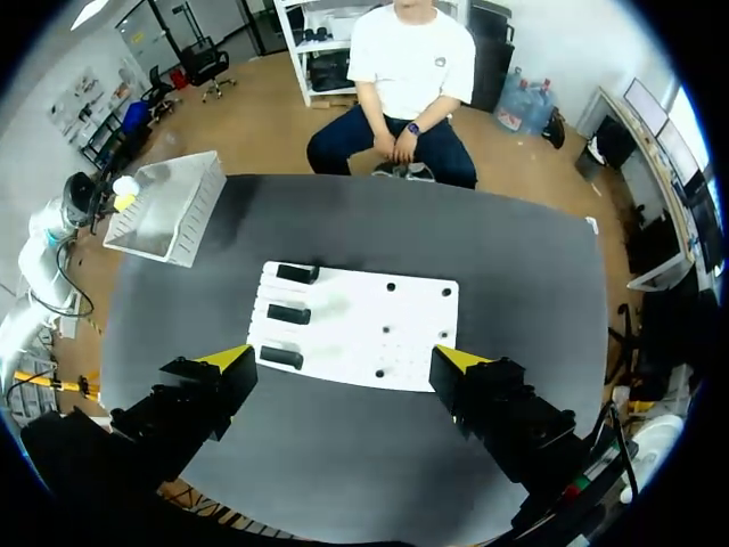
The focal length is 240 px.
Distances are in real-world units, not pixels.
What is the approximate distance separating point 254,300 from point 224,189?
26.8 centimetres

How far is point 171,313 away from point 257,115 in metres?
2.08

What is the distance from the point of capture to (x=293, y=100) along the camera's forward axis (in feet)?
5.83

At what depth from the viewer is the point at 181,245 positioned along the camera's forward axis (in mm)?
361

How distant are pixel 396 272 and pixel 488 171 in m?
1.38

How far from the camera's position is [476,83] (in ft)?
4.34

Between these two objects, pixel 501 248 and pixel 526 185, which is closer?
pixel 501 248

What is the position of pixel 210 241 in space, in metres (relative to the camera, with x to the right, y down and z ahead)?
(-0.275, -0.048, 0.413)

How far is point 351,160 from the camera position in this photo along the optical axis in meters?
1.44

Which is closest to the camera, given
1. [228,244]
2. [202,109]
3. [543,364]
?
[543,364]

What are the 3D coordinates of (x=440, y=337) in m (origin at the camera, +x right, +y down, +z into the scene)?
(0.122, 0.099, 0.305)

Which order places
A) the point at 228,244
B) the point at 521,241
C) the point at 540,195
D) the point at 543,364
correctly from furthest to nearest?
the point at 540,195
the point at 228,244
the point at 521,241
the point at 543,364

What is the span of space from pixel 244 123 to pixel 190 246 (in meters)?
1.96

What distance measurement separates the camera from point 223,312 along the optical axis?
0.36 meters

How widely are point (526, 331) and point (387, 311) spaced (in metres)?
0.23

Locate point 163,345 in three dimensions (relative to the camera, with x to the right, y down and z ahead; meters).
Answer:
(-0.365, 0.156, 0.345)

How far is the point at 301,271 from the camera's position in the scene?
1.101 ft

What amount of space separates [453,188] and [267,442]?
0.53 metres

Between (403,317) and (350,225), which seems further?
(350,225)

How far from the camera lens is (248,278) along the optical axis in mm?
375

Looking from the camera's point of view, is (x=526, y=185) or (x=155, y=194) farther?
(x=526, y=185)

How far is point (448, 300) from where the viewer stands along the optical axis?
12.67 inches

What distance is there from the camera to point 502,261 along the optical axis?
0.34m
